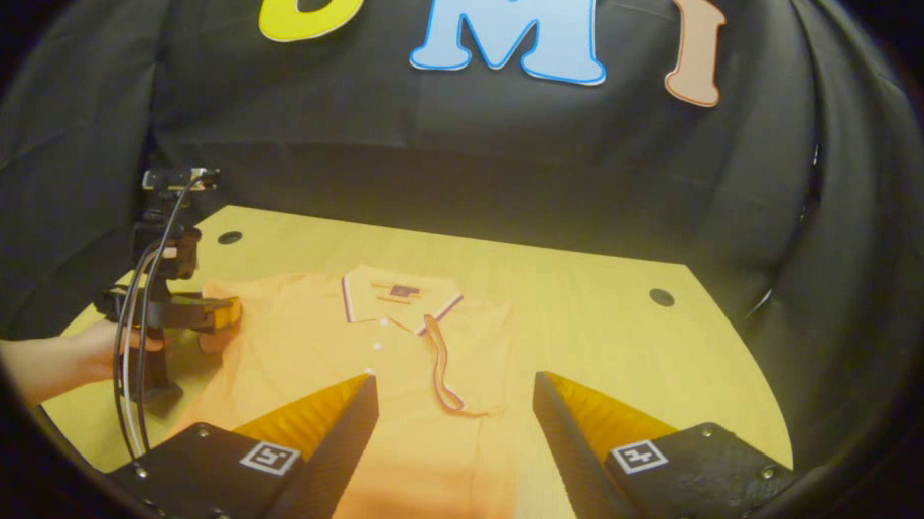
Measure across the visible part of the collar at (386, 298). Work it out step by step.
True size ~ 16.0 cm
Endpoints: (341, 291), (451, 310)
Size in the image = sqrt((451 - 341)**2 + (310 - 291)**2) = 112 px
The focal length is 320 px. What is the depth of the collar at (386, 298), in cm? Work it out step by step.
Depth = focal length * true size / size in the image = 320 * 16.0 / 112 = 45.7 cm
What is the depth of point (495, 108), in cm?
52.7
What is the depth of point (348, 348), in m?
0.353
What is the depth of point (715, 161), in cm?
50.2
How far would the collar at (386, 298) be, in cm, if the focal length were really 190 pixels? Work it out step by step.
Depth = focal length * true size / size in the image = 190 * 16.0 / 112 = 27.1 cm
